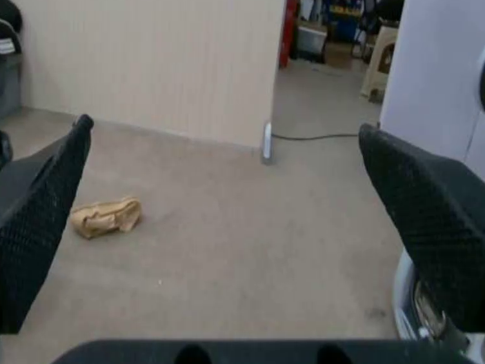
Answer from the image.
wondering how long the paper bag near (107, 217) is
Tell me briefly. Estimated 186 millimetres.
